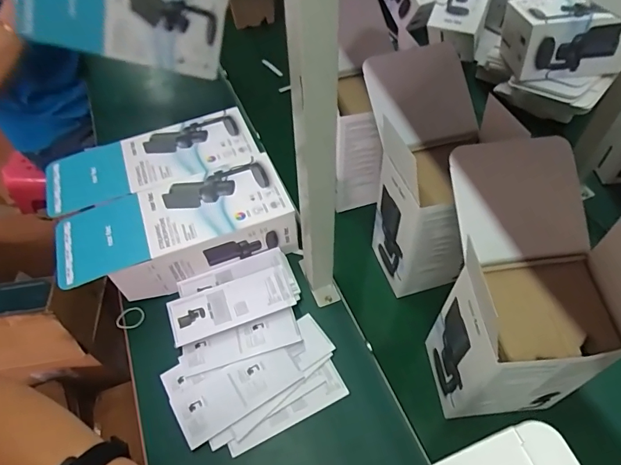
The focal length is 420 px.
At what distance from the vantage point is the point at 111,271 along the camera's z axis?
63.5cm

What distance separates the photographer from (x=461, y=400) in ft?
1.768

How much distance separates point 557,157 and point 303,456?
49.8 centimetres

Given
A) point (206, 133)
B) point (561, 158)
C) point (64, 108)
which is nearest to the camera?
point (561, 158)

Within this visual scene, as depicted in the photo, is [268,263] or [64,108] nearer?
[268,263]

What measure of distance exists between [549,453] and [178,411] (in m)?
0.474

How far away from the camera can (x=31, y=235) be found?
1.186 metres

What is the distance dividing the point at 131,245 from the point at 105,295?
55.3 cm

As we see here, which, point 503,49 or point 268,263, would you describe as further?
point 503,49

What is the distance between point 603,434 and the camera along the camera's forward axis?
619 millimetres

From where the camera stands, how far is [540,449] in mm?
287

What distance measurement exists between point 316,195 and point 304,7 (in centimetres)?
28.6

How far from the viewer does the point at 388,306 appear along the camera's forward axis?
96.7 centimetres

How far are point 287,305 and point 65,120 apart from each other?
91.4cm

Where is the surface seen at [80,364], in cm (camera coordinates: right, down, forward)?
(-58.3, 33.4, 107.2)

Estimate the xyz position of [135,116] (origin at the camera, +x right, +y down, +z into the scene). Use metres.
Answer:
(-0.505, -0.335, 1.221)

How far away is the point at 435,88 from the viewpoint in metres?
0.668

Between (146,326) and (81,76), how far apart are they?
775mm

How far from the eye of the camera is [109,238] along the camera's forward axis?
67.0 centimetres

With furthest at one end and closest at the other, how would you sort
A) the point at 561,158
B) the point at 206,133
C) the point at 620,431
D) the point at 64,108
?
1. the point at 64,108
2. the point at 206,133
3. the point at 620,431
4. the point at 561,158

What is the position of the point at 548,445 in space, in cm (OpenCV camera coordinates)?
(16.1, 14.4, 28.6)

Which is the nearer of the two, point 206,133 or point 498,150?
point 498,150

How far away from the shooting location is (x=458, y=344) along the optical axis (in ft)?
1.670
